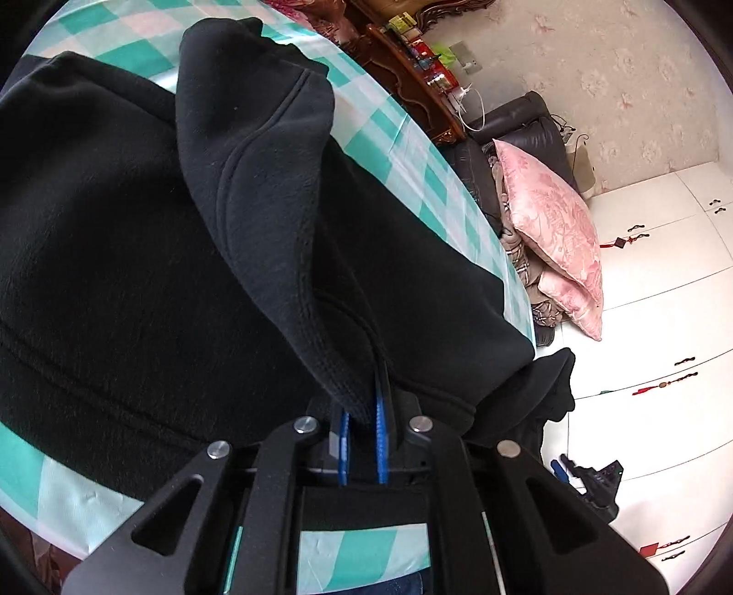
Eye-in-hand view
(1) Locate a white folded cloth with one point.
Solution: no white folded cloth visible
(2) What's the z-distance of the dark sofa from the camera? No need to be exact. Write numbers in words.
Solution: thirty-five inches
